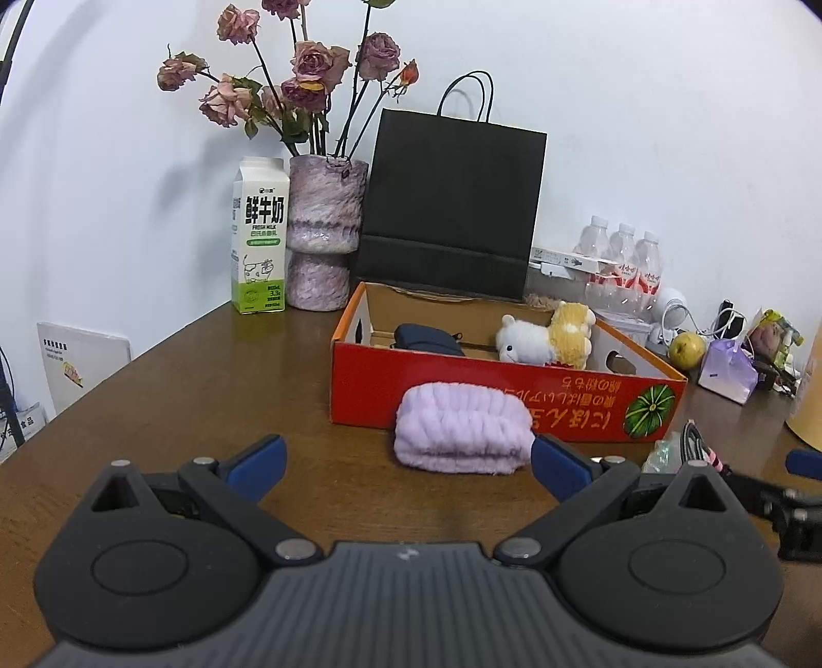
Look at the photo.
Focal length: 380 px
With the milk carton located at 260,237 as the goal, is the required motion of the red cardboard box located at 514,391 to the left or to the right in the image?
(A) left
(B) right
A
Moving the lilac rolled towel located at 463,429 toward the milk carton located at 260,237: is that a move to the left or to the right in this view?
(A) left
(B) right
A
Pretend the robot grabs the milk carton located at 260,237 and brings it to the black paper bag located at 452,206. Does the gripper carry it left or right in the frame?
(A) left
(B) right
B
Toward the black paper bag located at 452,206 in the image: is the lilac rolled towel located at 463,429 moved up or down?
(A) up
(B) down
A
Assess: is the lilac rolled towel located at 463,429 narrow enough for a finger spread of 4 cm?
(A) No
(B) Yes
A
